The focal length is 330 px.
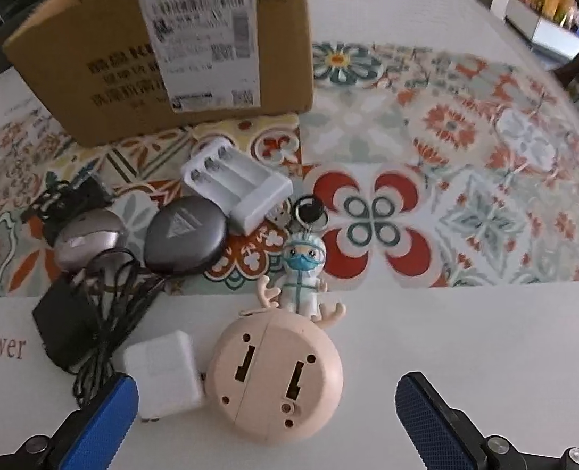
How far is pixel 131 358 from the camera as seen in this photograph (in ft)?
0.523

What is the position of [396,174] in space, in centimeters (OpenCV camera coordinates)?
(8.1, -4.7, 23.8)

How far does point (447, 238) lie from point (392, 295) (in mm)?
61

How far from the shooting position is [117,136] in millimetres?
268

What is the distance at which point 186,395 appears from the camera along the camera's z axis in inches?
5.90

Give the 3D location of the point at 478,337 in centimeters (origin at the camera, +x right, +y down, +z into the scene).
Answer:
(12.3, 6.1, 17.9)

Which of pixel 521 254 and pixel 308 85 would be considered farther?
pixel 308 85

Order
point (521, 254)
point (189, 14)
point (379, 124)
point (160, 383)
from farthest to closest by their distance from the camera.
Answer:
point (379, 124)
point (521, 254)
point (189, 14)
point (160, 383)

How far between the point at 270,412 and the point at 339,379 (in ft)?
0.123

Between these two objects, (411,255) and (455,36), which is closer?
(411,255)

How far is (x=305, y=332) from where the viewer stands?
15.4 centimetres

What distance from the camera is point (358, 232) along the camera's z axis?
8.56 inches

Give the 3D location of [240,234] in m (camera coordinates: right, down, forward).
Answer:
(-0.033, -0.001, 0.221)

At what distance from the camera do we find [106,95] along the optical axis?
0.725 ft

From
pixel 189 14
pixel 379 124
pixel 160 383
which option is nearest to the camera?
pixel 160 383

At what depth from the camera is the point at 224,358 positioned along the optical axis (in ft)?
0.498

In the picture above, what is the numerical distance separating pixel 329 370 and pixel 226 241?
0.105 metres

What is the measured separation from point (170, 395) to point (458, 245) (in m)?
0.206

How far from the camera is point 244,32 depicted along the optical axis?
19.2 centimetres

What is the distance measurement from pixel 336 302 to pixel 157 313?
11.7 centimetres

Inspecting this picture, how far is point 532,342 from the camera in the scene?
0.566ft

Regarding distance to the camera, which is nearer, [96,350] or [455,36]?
[96,350]

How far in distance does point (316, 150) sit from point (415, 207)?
8.7 centimetres
